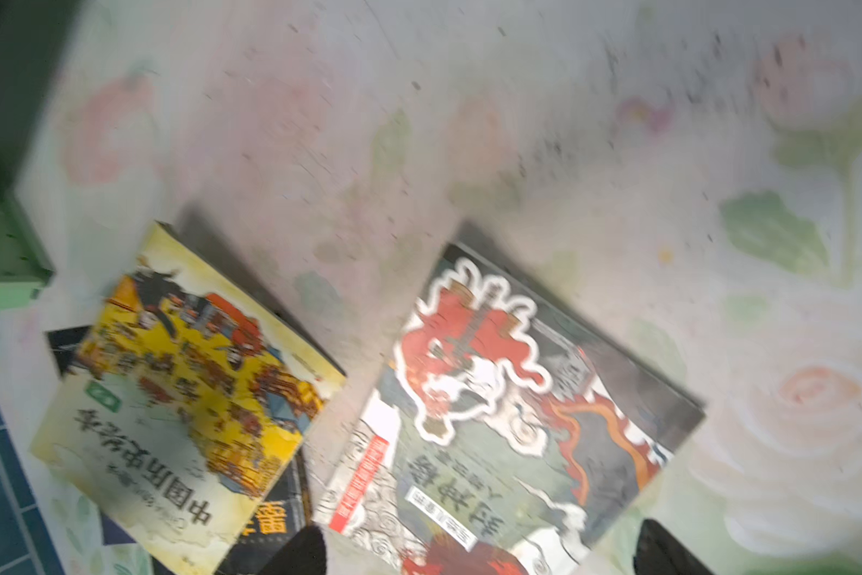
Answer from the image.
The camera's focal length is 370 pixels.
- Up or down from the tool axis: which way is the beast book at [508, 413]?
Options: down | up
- down
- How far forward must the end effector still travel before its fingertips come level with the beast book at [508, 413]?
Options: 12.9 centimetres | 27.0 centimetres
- 12.9 centimetres
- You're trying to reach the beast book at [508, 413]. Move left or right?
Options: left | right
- right
